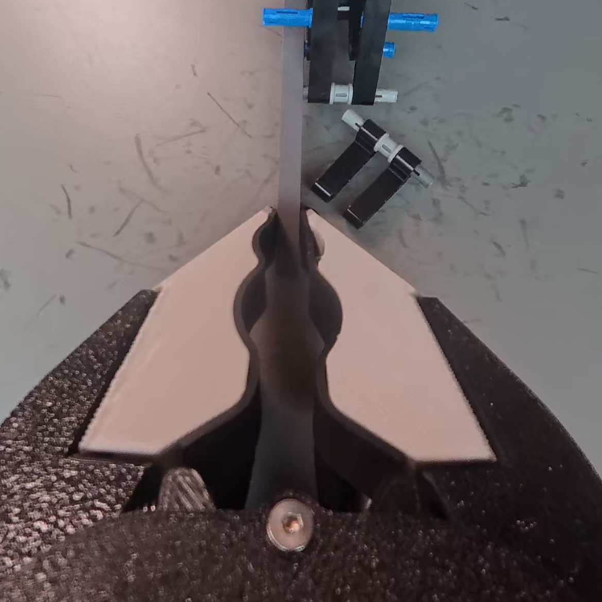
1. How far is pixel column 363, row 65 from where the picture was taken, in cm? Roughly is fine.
approx. 13 cm
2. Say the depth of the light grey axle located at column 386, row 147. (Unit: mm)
approx. 140 mm
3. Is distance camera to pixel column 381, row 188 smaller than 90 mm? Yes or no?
no
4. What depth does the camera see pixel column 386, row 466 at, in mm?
approx. 70 mm
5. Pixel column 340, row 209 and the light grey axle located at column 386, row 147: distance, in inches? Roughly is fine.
approx. 1 in
